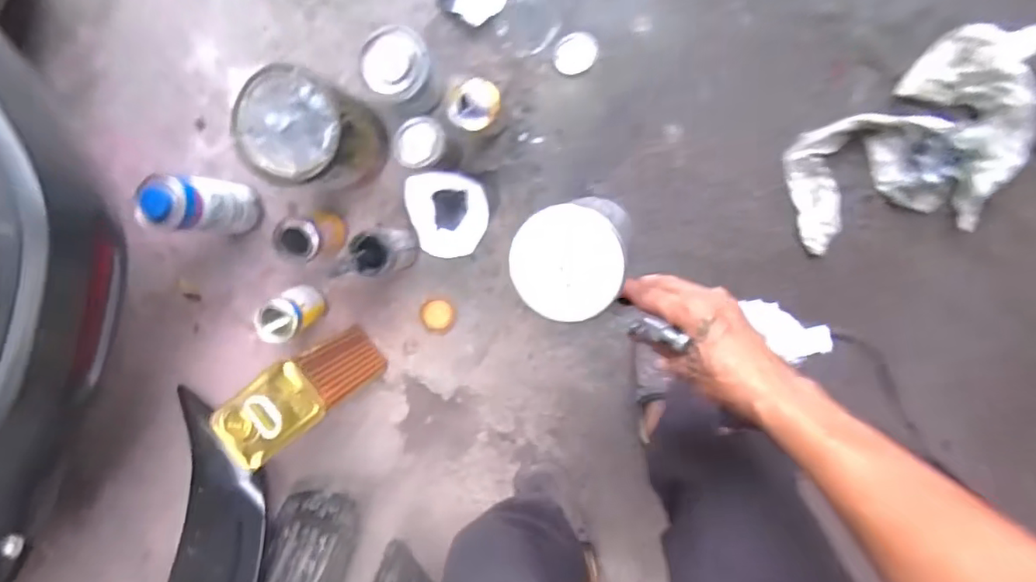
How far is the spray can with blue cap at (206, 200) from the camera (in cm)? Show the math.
Endpoints: (134, 199), (262, 209)
Real span: about 20.9 cm
Span in pixels = sqrt((262 - 134)^2 + (209 - 199)^2) = 128 px
Focal length: about 580 px
Distance from the camera = focal length * real span / span in pixels = 580 * 20.9 / 128 = 94.7 cm
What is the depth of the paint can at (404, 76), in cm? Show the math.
Endpoints: (400, 25), (400, 114)
Real span: about 14.2 cm
Span in pixels = 114 - 25 = 89 px
Distance from the camera = focal length * real span / span in pixels = 580 * 14.2 / 89 = 92.5 cm
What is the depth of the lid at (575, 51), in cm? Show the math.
Endpoints: (553, 54), (598, 54)
Real span: about 7.4 cm
Span in pixels = 598 - 553 = 45 px
Distance from the camera = focal length * real span / span in pixels = 580 * 7.4 / 45 = 95.4 cm
